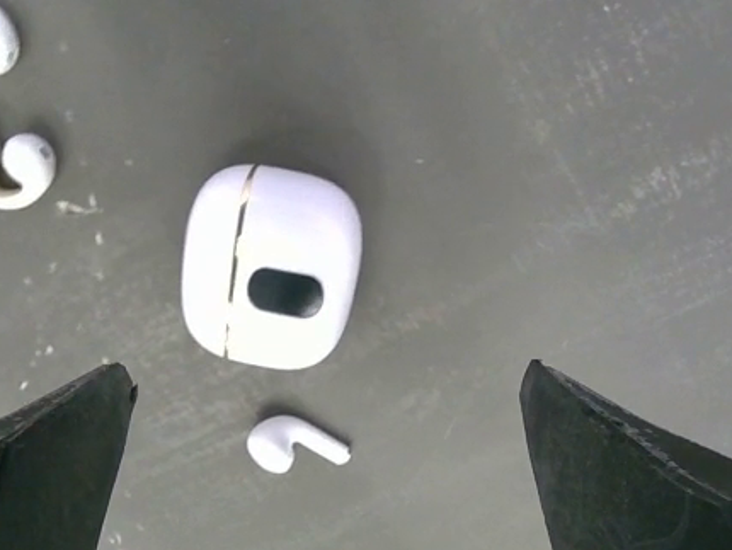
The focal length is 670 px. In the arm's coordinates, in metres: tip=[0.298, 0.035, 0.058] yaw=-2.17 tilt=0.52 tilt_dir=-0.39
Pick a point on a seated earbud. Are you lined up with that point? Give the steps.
Seated earbud: at (271, 440)
Where the gripper would land: (338, 332)
Offset right in the picture ≈ -0.021 m
Offset up in the picture ≈ -0.044 m
Picture right, in the arm's axes = (cos(yaw), sin(yaw)) = (cos(-2.17), sin(-2.17)) = (-0.564, -0.826)
Picture up, in the arm's axes = (-sin(yaw), cos(yaw)) = (0.826, -0.564)
Move = offset right × picture right + offset up × picture up = -0.021 × (-0.564, -0.826) + (-0.044) × (0.826, -0.564) = (-0.024, 0.042) m
Target = tip + move = (0.298, 0.035) + (-0.024, 0.042) = (0.274, 0.077) m
Length of the move = √((-0.024)² + 0.042²) = 0.048 m
Lined up (within 0.02 m)? 0.048 ≥ 0.02, so no
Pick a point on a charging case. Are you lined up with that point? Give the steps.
Charging case: at (271, 247)
Where the gripper would land: (338, 332)
Offset right in the picture ≈ -0.016 m
Offset up in the picture ≈ 0.023 m
Picture right, in the arm's axes = (cos(yaw), sin(yaw)) = (cos(-2.17), sin(-2.17)) = (-0.564, -0.826)
Picture up, in the arm's axes = (-sin(yaw), cos(yaw)) = (0.826, -0.564)
Move = offset right × picture right + offset up × picture up = -0.016 × (-0.564, -0.826) + 0.023 × (0.826, -0.564) = (0.028, 0.000) m
Target = tip + move = (0.298, 0.035) + (0.028, 0.000) = (0.326, 0.035) m
Length of the move = √(0.028² + 0.000²) = 0.028 m
Lined up (within 0.02 m)? 0.028 ≥ 0.02, so no
